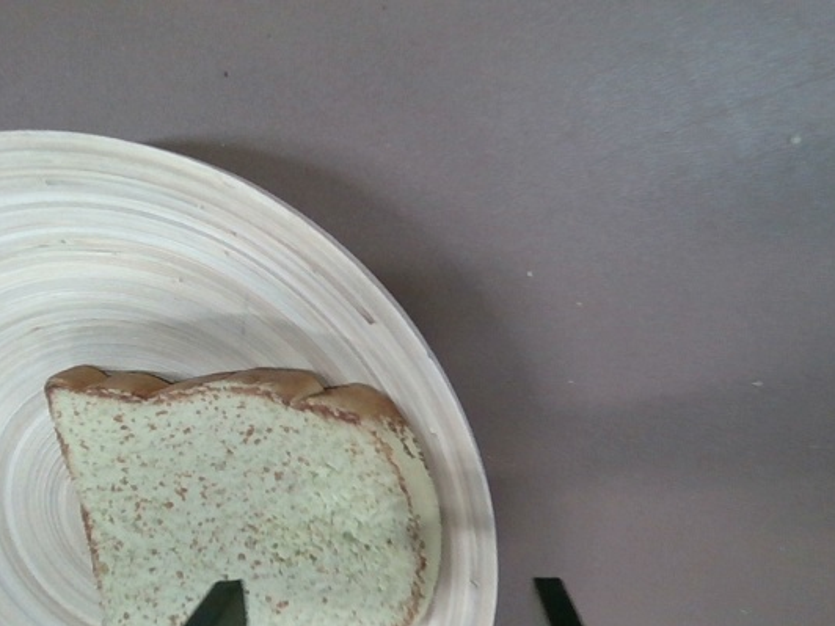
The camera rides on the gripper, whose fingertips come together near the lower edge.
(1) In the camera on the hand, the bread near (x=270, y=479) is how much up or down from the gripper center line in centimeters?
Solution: up 1.9
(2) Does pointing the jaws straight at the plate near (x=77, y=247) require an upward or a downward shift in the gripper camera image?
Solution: up
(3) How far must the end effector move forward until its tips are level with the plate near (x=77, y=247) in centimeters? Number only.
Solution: 5.4
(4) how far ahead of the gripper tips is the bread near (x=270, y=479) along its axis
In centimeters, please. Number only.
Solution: 5.1
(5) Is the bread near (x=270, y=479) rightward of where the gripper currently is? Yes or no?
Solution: No.
